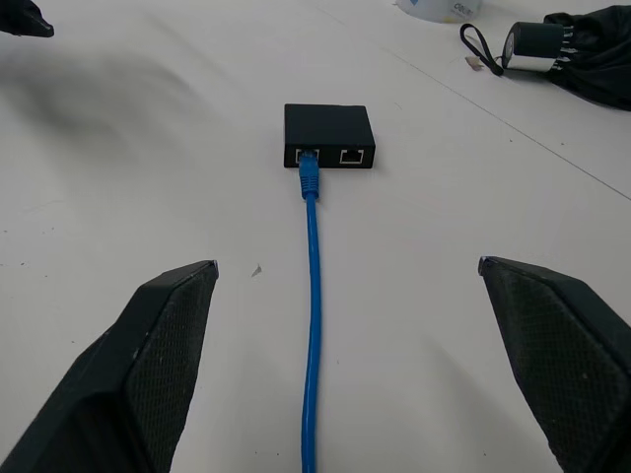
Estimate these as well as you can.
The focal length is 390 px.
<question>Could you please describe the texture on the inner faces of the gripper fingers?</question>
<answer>They have a fine, mesh-like texture.</answer>
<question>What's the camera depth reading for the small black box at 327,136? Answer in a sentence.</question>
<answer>Relative to the camera, the small black box at 327,136 sits at a depth of 9.1 in.</answer>
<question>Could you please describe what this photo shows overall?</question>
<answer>A small black box with two network ports sits on a flat surface, with a blue cable plugged into its left port. Two dark gripper fingers reach in from the lower corners. A black fabric item with a wrist loop is at the top right, next to a partly visible pale round object.</answer>
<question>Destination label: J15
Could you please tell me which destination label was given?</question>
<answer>The destination label given is J15.</answer>
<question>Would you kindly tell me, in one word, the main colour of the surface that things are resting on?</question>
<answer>White</answer>
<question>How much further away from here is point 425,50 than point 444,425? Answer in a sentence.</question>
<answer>The difference in camera distance, point 425,50 minus point 444,425, is 8.4 in.</answer>
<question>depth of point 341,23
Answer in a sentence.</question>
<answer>From the lens, point 341,23 is about 15.0 in away.</answer>
